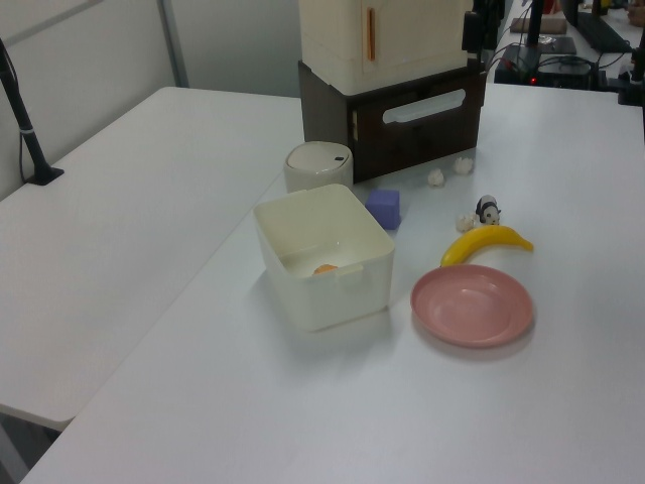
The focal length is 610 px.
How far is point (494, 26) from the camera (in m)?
1.062
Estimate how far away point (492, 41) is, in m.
1.079
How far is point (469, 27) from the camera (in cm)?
96.9
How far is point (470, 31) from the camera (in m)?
0.967
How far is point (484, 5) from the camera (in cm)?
96.6
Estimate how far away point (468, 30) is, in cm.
96.8
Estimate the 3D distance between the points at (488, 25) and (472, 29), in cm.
4.0
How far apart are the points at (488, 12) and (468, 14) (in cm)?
4.9
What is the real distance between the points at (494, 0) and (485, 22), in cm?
4.4
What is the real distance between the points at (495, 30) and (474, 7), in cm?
10.7
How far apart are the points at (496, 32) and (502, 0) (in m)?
0.052
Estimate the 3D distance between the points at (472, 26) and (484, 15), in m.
0.032
